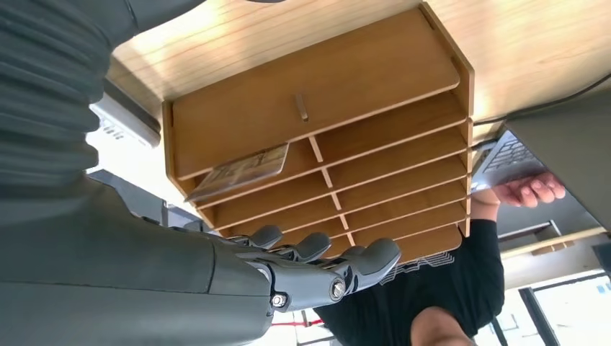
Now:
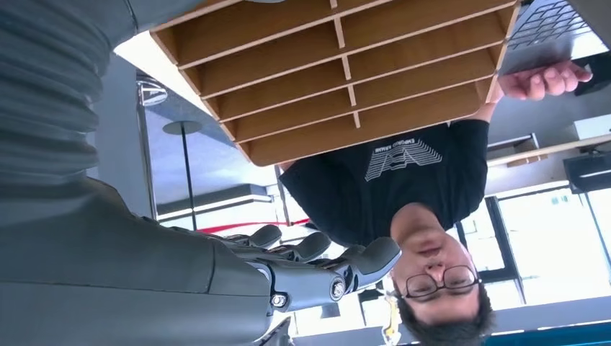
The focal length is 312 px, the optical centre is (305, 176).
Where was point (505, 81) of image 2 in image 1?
[498, 190]
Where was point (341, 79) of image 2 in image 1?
[339, 230]
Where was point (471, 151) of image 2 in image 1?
[482, 251]
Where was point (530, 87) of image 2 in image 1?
[522, 196]
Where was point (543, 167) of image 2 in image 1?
[572, 255]
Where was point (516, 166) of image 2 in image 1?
[542, 254]
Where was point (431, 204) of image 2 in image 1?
[450, 308]
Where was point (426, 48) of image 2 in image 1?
[405, 205]
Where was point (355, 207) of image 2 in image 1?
[372, 313]
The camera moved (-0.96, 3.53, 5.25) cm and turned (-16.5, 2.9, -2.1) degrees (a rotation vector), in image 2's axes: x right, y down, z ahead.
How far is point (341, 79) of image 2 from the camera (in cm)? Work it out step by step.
Match in image 1: (339, 230)
Lens distortion: small
Corrected for the turn = (339, 230) rotated by (16.5, -2.9, 2.1) degrees = (322, 140)
Parallax in y = 140 - 79 = 61 px
Pixels from centre = 140 - 176 = -36 px
Depth = (focal length * move down - pixels from centre * move ahead) / parallax = (312 * 3.53 - (-36) * 5.25) / 61 = (1101.36 - (-189)) / 61 = 1290.36 / 61 = 21.2 cm
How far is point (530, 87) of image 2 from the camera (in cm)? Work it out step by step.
Match in image 1: (522, 196)
Lens distortion: small
Corrected for the turn = (522, 196) rotated by (16.5, -2.9, 2.1) degrees = (504, 113)
Parallax in x = 504 - 530 = -26 px
Pixels from centre = 504 - 305 = 199 px
Depth = (focal length * move right - pixels from centre * move ahead) / parallax = (312 * (-0.96) - 199 * 5.25) / (-26) = (-299.52 - 1044.75) / (-26) = -1344.27 / (-26) = 51.7 cm
